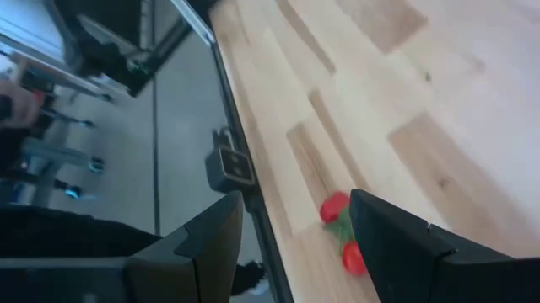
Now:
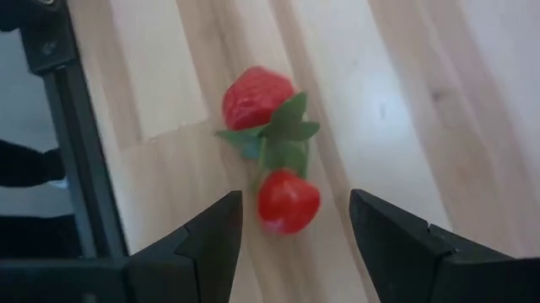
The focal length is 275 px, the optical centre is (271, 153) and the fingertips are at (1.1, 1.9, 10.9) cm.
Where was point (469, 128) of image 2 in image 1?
[471, 201]
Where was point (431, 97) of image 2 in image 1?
[438, 185]
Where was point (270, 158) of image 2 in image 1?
[344, 233]
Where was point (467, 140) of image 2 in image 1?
[470, 207]
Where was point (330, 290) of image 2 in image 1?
out of view
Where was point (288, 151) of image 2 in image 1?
[352, 228]
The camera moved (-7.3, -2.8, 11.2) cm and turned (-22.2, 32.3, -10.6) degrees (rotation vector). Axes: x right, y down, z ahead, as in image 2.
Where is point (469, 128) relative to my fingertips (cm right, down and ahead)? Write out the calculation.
Match in image 1: (471, 201)
Lens distortion: small
With the camera's turn undone = (471, 201) rotated by (22.2, -32.3, 10.6) degrees = (287, 108)
Disparity in x = 287 - 469 = -182 px
Pixels from centre = 287 - 271 = 16 px
Depth = (focal length · move right - pixels from centre · move ahead) / disparity = (275 · (-7.3) - 16 · 11.2) / (-182) = (-2007.5 - 179.2) / (-182) = -2186.7 / (-182) = 12.0 cm
Right of the camera ≈ 8.8 cm
Down from the camera ≈ -1.1 cm
Offset = (right, down, depth) - fingertips = (8.8, -1.1, 12.0) - (1.1, 1.9, 10.9) = (7.7, -3.0, 1.1) cm
If I closed now, would that point be between the fingertips? no
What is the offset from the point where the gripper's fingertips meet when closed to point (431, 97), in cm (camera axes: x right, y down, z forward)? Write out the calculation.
Match in image 1: (438, 185)
Lens distortion: small
With the camera's turn undone = (438, 185) rotated by (22.2, -32.3, 10.6) degrees = (268, 91)
Disparity in x = 268 - 431 = -163 px
Pixels from centre = 268 - 271 = -3 px
Depth = (focal length · move right - pixels from centre · move ahead) / disparity = (275 · (-7.3) - (-3) · 11.2) / (-163) = (-2007.5 - (-33.6)) / (-163) = -1973.9 / (-163) = 12.1 cm
Right of the camera = (x - centre x) · depth / focal length = (431 - 271) · 12.1 / 275 = 7.0 cm
Down from the camera = (y - centre y) · depth / focal length = (97 - 153) · 12.1 / 275 = -2.5 cm
Offset = (right, down, depth) - fingertips = (7.0, -2.5, 12.1) - (1.1, 1.9, 10.9) = (5.9, -4.4, 1.2) cm
If I closed now, would that point be between the fingertips? no
